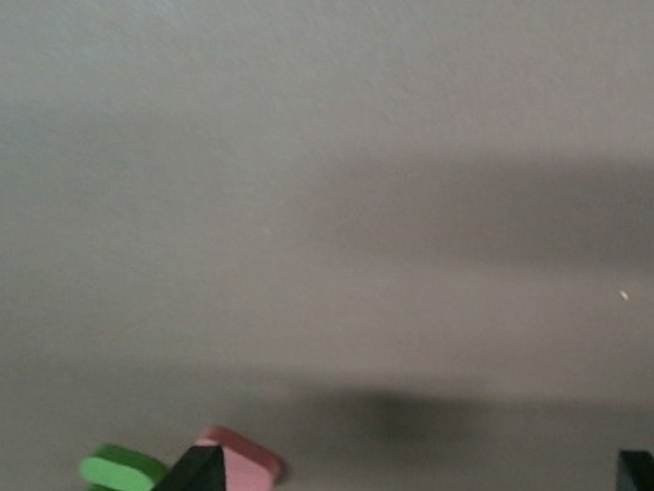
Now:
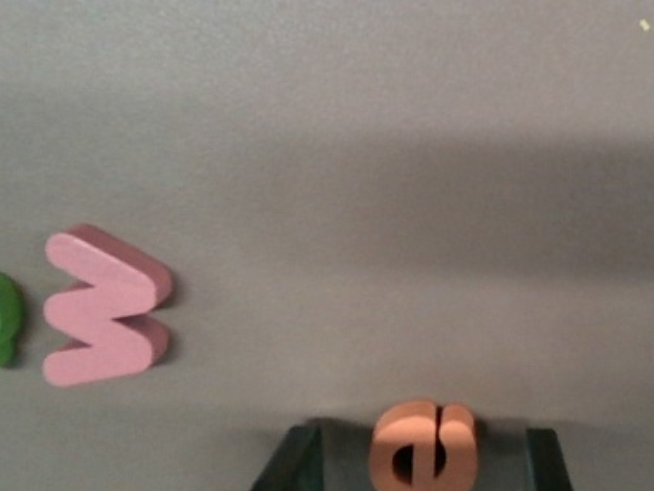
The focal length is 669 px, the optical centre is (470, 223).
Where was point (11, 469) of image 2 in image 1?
out of view
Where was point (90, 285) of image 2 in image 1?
hidden
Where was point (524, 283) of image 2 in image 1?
[538, 470]
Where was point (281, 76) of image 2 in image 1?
[365, 328]
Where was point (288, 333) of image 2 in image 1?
out of view
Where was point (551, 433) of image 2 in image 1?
on the gripper
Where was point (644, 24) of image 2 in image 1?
[626, 295]
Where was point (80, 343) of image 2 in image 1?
out of view
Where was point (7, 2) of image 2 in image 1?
[172, 277]
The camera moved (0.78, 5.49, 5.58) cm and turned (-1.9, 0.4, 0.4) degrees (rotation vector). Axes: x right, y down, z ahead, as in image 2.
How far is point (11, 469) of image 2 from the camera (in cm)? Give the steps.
In image 1: out of view, so can't triangulate
Depth by eye: about 16.0 cm
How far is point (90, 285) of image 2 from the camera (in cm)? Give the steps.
In image 1: hidden, so can't triangulate
Depth by eye: about 14.5 cm
